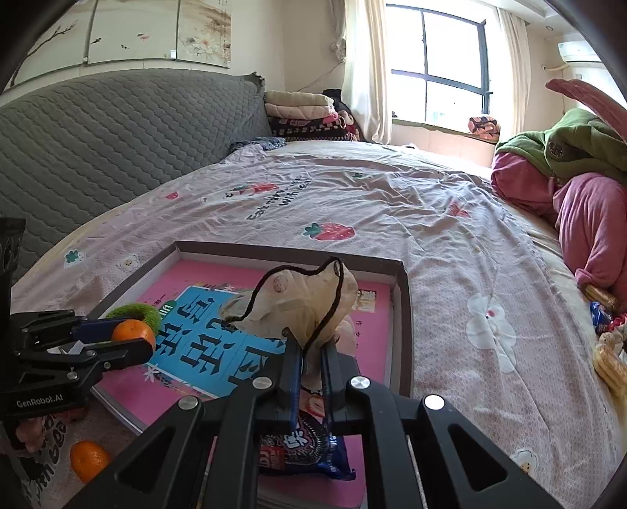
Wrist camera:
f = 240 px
the spot at (x=419, y=407) depth: 65 mm
the snack pack seen at (x=306, y=450)–the spot at (x=395, y=336) distance: 118 mm
the spot at (x=368, y=387) depth from viewpoint: 75 mm
the spot at (x=271, y=351) distance from the spot at (x=368, y=387): 123 mm
the snack pack seen at (x=306, y=450) range from camera: 95 mm
distance from camera to the spot at (x=429, y=98): 2255 mm
farther one between the spot at (x=327, y=347) and the spot at (x=395, y=336): the spot at (x=395, y=336)
